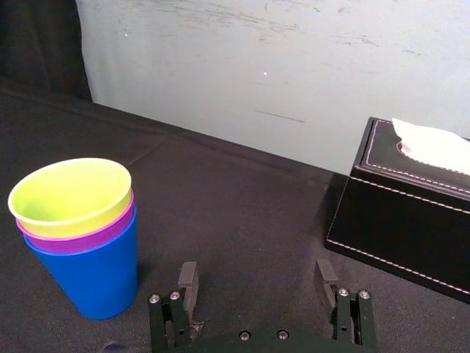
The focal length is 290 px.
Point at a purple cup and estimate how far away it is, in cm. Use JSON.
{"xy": [81, 236], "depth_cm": 15.1}
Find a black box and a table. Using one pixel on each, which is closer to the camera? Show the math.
Black box: pixel (411, 220), depth ≈ 23.0 cm
Table: pixel (242, 198), depth ≈ 33.9 cm
Compare the depths: 23.0 < 33.9
Closer to the camera: black box
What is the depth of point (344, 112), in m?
0.601
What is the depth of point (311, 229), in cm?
30.5
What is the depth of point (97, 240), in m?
0.158
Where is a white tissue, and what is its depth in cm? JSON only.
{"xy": [433, 144], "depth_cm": 24.8}
